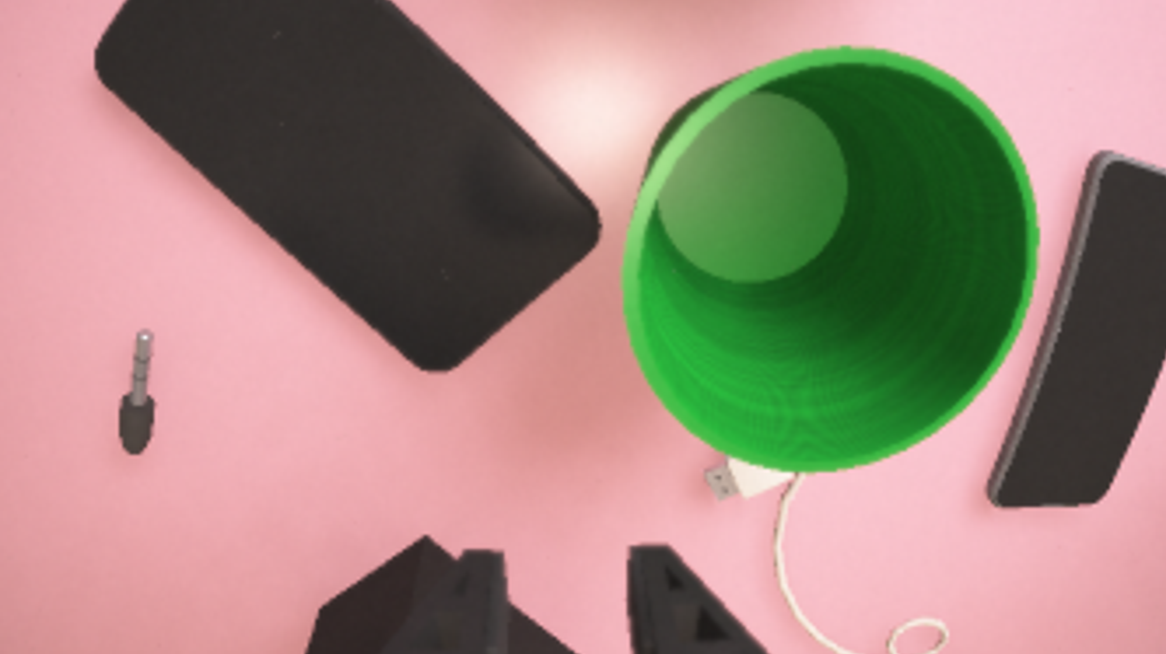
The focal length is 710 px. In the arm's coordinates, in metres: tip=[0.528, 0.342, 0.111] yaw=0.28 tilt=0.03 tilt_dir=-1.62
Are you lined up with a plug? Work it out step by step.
Plug: pixel (740, 477)
Going straight down, the gripper lands at: (561, 313)
Gap right in the image ≈ 0.060 m
Gap up in the image ≈ -0.059 m
Image right, in the arm's axes = (cos(yaw), sin(yaw)) = (cos(0.28), sin(0.28)) = (0.961, 0.276)
Image up, in the arm's axes = (-sin(yaw), cos(yaw)) = (-0.276, 0.961)
Move = gap right * image right + gap up * image up = 0.060 * (0.961, 0.276) + (-0.059) * (-0.276, 0.961) = (0.074, -0.040) m
Target = tip + move = (0.528, 0.342) + (0.074, -0.040) = (0.602, 0.302) m
Distance to move = sqrt(0.074^2 + (-0.040)^2) = 0.084 m
Lined up (within 0.02 m)? 0.084 >= 0.02, so no
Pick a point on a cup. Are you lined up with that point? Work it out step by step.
Cup: pixel (828, 257)
Going straight down, the gripper lands at: (561, 313)
Gap right in the image ≈ 0.080 m
Gap up in the image ≈ 0.021 m
Image right, in the arm's axes = (cos(yaw), sin(yaw)) = (cos(0.28), sin(0.28)) = (0.961, 0.276)
Image up, in the arm's axes = (-sin(yaw), cos(yaw)) = (-0.276, 0.961)
Move = gap right * image right + gap up * image up = 0.080 * (0.961, 0.276) + 0.021 * (-0.276, 0.961) = (0.071, 0.042) m
Target = tip + move = (0.528, 0.342) + (0.071, 0.042) = (0.599, 0.384) m
Distance to move = sqrt(0.071^2 + 0.042^2) = 0.082 m
Lined up (within 0.02 m)? 0.082 >= 0.02, so no
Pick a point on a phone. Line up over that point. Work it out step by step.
Phone: pixel (341, 127)
Going straight down, the gripper lands at: (561, 313)
Gap right in the image ≈ -0.058 m
Gap up in the image ≈ 0.062 m
Image right, in the arm's axes = (cos(yaw), sin(yaw)) = (cos(0.28), sin(0.28)) = (0.961, 0.276)
Image up, in the arm's axes = (-sin(yaw), cos(yaw)) = (-0.276, 0.961)
Move = gap right * image right + gap up * image up = -0.058 * (0.961, 0.276) + 0.062 * (-0.276, 0.961) = (-0.073, 0.044) m
Target = tip + move = (0.528, 0.342) + (-0.073, 0.044) = (0.455, 0.386) m
Distance to move = sqrt((-0.073)^2 + 0.044^2) = 0.085 m
Lined up to begin with (within 0.02 m)? 0.085 >= 0.02, so no
